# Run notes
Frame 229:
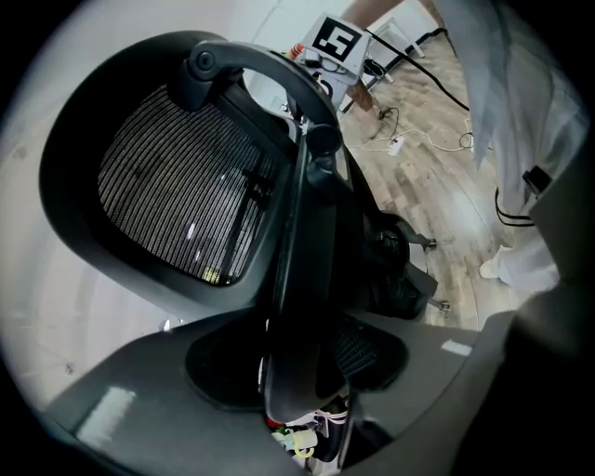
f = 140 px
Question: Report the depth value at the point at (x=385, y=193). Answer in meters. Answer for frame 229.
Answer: The camera is 1.13 m from the point at (x=385, y=193).

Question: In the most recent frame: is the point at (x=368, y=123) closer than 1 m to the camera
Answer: No

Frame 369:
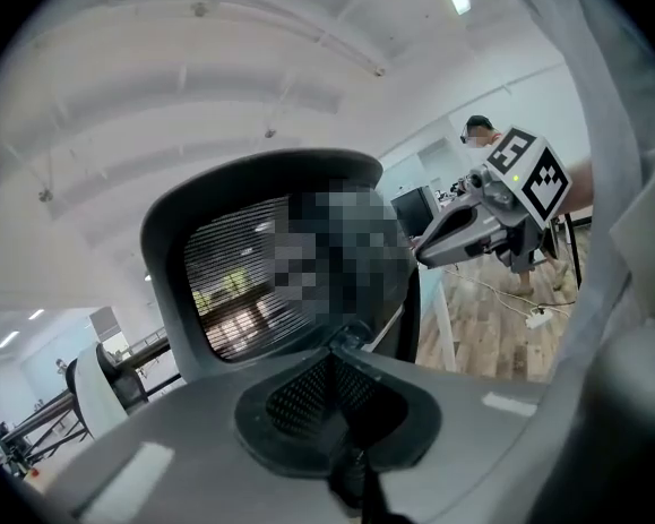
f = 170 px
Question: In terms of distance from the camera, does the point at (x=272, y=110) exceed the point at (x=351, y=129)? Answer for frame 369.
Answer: No

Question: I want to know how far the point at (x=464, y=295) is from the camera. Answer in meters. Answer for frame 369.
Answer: About 1.51 m.

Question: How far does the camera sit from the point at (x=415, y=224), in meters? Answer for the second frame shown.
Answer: Depth: 1.68 m.

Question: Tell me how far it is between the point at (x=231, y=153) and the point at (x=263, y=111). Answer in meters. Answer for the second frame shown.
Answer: The distance is about 1.18 m.

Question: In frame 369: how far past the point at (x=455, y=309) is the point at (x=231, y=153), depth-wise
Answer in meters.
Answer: Estimated 1.61 m.

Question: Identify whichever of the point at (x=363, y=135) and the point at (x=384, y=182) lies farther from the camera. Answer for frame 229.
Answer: The point at (x=363, y=135) is further away.

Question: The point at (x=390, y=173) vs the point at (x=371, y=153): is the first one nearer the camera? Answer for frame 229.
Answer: Yes

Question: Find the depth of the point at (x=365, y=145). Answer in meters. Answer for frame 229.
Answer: Close to 1.49 m.

